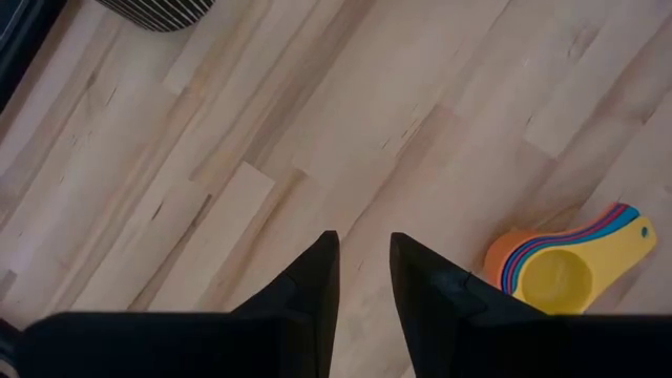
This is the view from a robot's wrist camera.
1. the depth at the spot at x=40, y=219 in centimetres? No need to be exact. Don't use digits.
Thirty-eight centimetres
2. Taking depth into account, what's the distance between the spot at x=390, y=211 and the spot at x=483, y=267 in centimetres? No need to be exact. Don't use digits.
Twelve centimetres
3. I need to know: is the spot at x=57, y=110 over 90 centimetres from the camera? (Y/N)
N
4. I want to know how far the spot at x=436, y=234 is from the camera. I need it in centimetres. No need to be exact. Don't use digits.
Thirty-six centimetres
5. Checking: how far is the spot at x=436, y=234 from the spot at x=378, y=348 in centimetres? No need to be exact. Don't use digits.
Fourteen centimetres
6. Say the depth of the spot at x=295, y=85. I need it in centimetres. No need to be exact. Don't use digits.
Thirty-five centimetres
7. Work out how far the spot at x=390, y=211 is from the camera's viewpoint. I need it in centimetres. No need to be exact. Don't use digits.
Thirty-six centimetres
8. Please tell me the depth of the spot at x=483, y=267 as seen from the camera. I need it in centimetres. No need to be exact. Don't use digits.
Thirty-six centimetres
